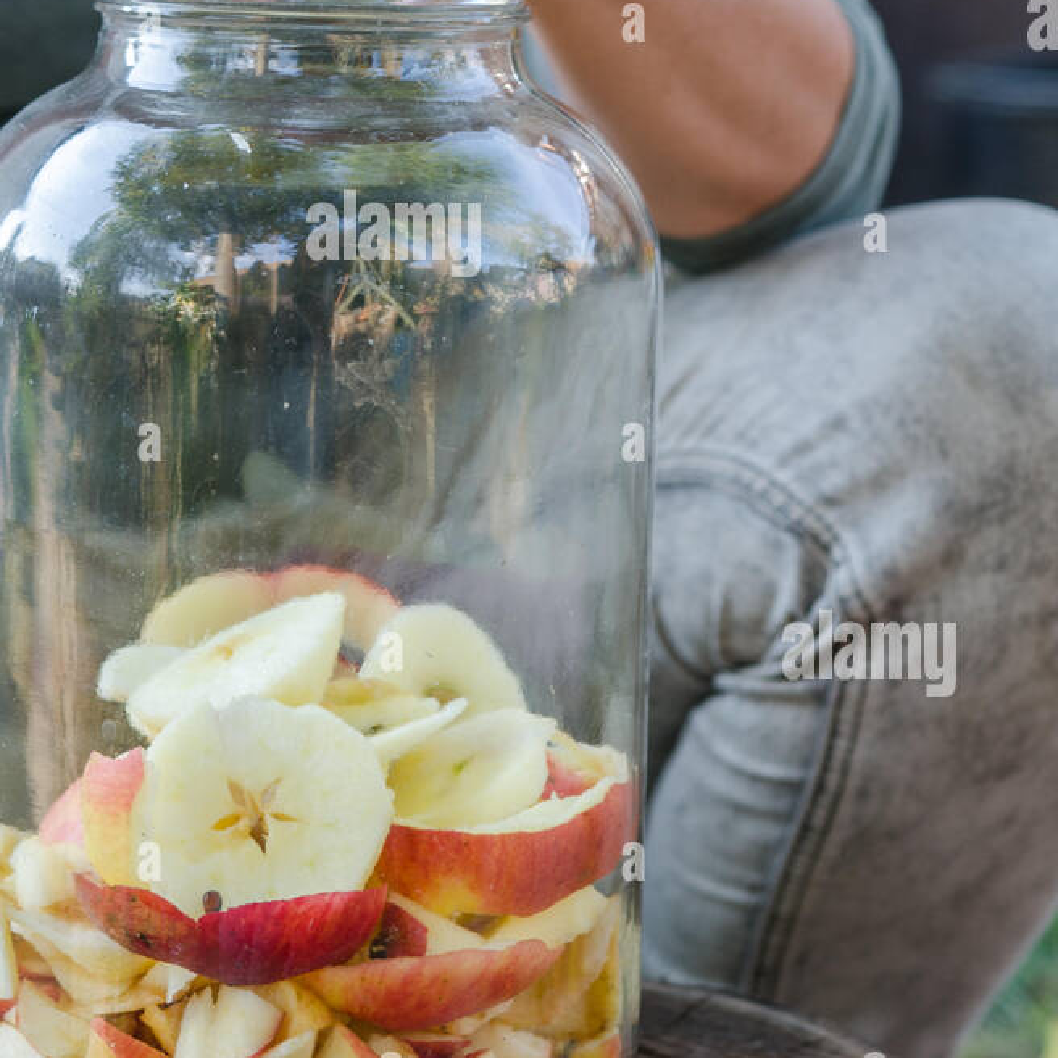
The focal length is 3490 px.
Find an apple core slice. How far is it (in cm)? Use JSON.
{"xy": [247, 665], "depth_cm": 82.8}
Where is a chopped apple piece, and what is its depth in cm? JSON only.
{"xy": [513, 853], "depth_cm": 82.6}
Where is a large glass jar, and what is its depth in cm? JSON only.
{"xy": [289, 608], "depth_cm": 84.6}
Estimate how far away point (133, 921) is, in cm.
82.1
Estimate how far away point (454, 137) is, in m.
0.889
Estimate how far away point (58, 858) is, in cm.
84.3
